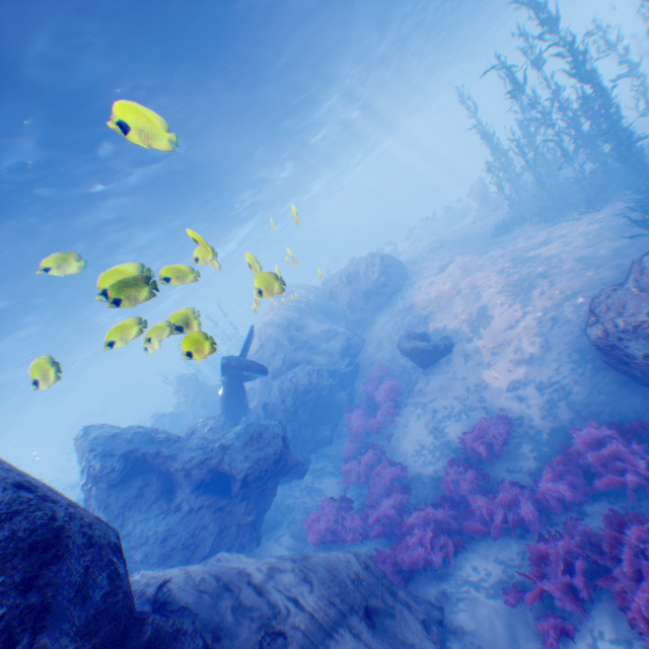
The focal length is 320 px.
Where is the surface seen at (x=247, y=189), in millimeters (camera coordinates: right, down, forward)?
(-5828, -10306, 24703)

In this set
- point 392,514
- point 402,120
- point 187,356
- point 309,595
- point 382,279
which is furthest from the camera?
point 402,120

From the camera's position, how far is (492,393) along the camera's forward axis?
10.2 m

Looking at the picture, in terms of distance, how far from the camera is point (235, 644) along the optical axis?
4262mm

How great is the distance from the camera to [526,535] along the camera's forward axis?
6.78 m

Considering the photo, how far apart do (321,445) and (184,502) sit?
21.4ft

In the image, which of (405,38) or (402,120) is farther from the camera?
(402,120)

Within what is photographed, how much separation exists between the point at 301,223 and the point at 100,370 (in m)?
41.1

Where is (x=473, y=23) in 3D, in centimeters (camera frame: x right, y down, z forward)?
(1165, -2358, 2545)

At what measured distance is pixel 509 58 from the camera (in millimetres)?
48812

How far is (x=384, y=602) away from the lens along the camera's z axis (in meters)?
5.38

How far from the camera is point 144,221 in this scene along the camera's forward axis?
18438mm

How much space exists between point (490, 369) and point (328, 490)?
23.9 ft

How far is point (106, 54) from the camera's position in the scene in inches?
347

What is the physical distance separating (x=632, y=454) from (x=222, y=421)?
12.6 metres

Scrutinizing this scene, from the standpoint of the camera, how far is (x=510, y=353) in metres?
10.4

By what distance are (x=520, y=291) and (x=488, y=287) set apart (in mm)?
1511

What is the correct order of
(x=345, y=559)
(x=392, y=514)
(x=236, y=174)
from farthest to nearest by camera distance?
(x=236, y=174) → (x=392, y=514) → (x=345, y=559)

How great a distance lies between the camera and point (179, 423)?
2414cm

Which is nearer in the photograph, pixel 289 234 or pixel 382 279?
pixel 382 279

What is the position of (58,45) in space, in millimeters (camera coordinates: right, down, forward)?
(-6438, -6756, 7848)

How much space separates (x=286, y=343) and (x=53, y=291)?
13.8 m

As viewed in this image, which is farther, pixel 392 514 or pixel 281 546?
pixel 281 546
